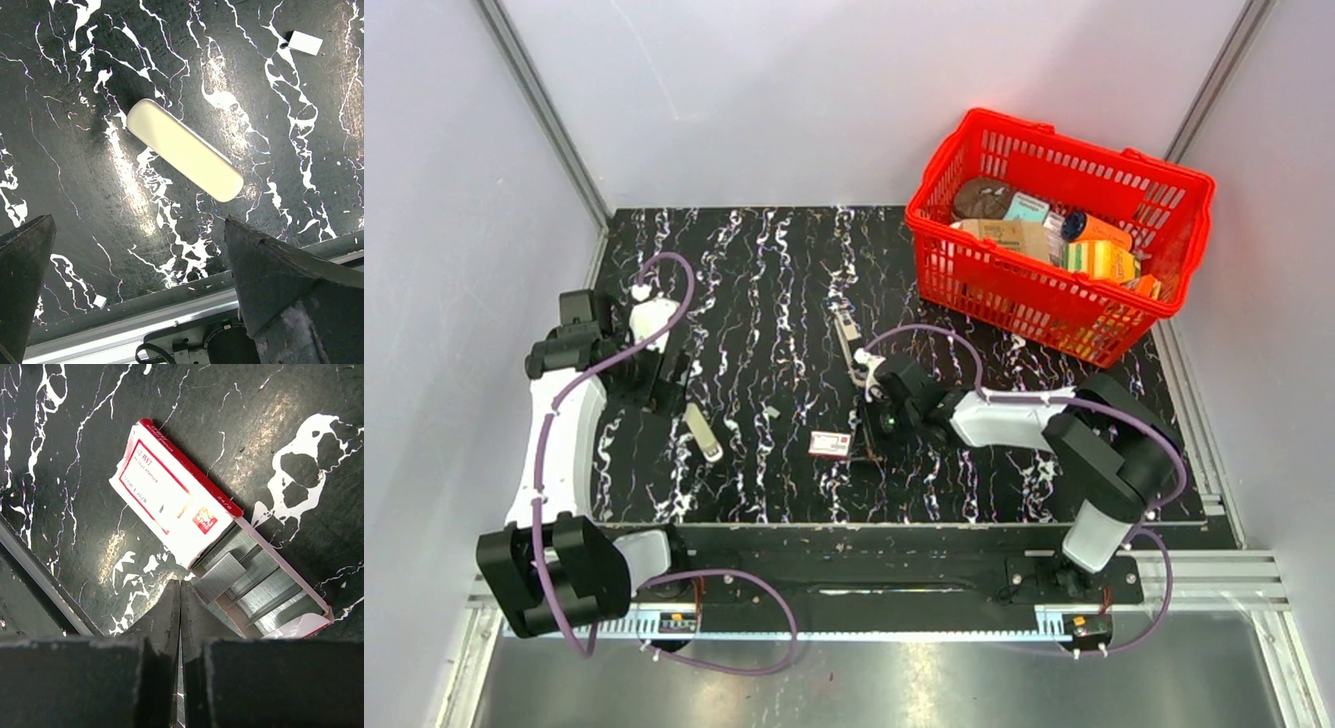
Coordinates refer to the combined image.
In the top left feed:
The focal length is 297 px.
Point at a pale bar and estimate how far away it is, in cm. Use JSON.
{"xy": [184, 149], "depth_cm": 22.3}
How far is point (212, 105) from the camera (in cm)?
25.8
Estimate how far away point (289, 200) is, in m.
0.290
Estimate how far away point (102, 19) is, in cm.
23.4
